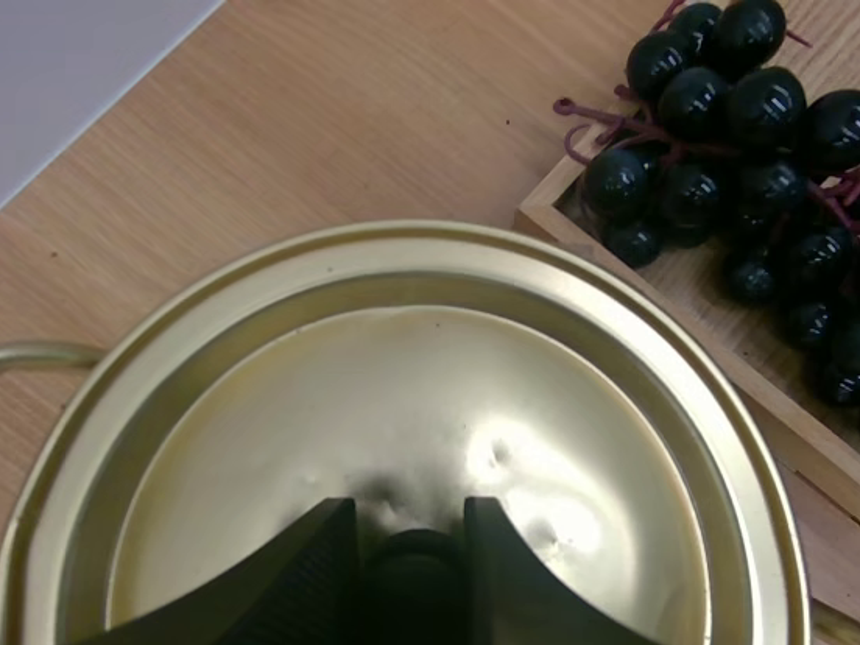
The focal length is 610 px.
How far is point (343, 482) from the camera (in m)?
0.141
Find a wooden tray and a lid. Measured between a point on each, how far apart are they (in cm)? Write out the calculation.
Wooden tray: pixel (812, 437), depth ≈ 18.8 cm
Lid: pixel (410, 370), depth ≈ 14.5 cm
Difference in the image plane ≈ 12.3 cm
Depth difference = 18.8 - 14.5 = 4.3 cm
Total distance = √(difference in the image plane² + depth difference²) = √(12.3² + 4.3²) = 13.0 cm
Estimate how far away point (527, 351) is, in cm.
14.5
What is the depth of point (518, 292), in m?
0.142
